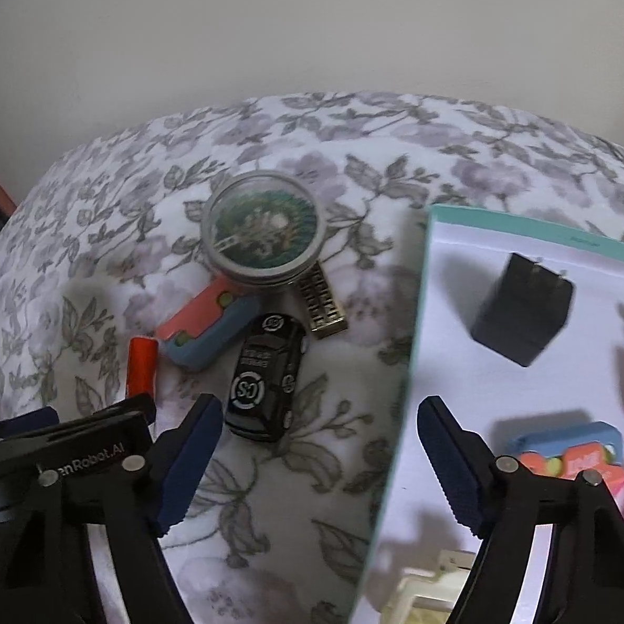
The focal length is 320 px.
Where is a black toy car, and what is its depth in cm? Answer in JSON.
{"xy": [260, 414], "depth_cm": 14.9}
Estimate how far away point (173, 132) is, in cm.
37.9
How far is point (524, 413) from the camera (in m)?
0.142
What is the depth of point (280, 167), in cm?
26.7
